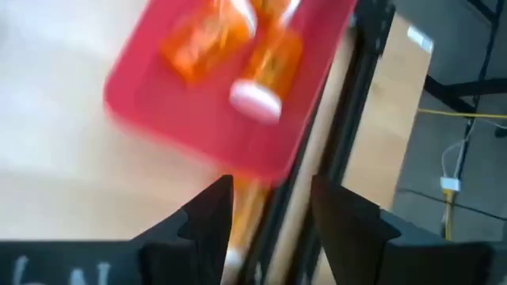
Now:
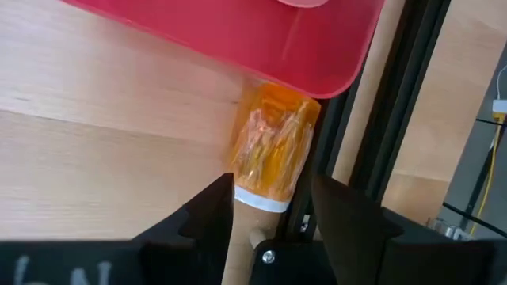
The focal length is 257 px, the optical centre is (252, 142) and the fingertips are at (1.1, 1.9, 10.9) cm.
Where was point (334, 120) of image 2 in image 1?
[279, 200]
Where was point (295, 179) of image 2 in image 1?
[250, 241]
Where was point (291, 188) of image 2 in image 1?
[247, 247]
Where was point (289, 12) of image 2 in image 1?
[252, 124]
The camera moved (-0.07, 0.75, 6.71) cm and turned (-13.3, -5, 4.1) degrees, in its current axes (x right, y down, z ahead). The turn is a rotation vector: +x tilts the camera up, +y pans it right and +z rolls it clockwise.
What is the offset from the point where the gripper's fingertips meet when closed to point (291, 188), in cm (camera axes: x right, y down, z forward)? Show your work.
In image 1: (247, 247)
Lens distortion: small, but the point shifts too little to triangulate reliably
Estimated depth ≈ 16.7 cm
Right of the camera = (x − centre x) × depth / focal length = (291 − 252) × 16.7 / 257 = 2.5 cm
Down from the camera = (y − centre y) × depth / focal length = (188 − 142) × 16.7 / 257 = 3.0 cm
Offset = (right, down, depth) − fingertips = (2.5, 3.0, 16.7) − (1.1, 1.9, 10.9) = (1.4, 1.1, 5.8) cm
Between the fingers? no
